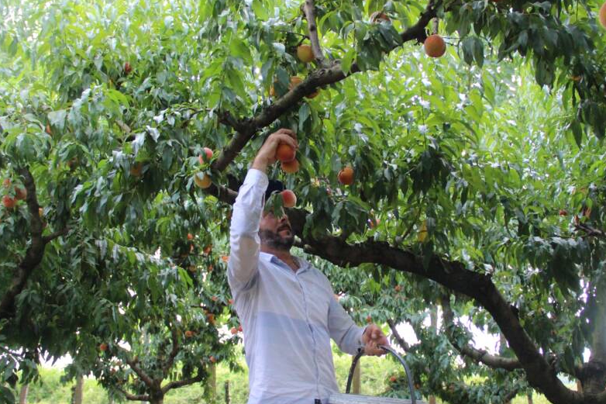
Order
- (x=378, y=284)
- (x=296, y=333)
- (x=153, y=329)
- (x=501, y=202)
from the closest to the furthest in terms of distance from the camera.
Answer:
(x=296, y=333)
(x=501, y=202)
(x=378, y=284)
(x=153, y=329)

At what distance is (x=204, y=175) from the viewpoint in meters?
3.00

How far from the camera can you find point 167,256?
18.7 ft

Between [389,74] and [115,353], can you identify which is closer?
[389,74]

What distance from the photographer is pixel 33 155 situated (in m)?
3.52

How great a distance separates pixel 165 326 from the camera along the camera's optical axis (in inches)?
309

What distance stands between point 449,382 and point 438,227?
6.32m

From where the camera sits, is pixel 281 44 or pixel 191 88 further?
pixel 191 88

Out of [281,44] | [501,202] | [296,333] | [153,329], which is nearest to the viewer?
[296,333]

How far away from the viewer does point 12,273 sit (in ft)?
16.2

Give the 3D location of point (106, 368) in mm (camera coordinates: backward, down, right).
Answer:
(-9775, 2482, -2925)

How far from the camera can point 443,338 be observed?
9128 millimetres

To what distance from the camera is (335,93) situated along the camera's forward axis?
3.84 metres

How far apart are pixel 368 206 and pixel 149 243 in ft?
6.14

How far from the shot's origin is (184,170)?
333cm

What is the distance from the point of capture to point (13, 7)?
4.81 m

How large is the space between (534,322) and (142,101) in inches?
139

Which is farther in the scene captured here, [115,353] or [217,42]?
[115,353]

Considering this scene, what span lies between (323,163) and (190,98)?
113 centimetres

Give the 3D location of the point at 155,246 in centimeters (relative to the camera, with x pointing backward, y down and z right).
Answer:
(-543, 37, -122)

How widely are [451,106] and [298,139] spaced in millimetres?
1316

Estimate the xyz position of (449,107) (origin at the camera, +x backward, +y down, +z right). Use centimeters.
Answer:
(-385, -55, 86)

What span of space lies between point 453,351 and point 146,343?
186 inches
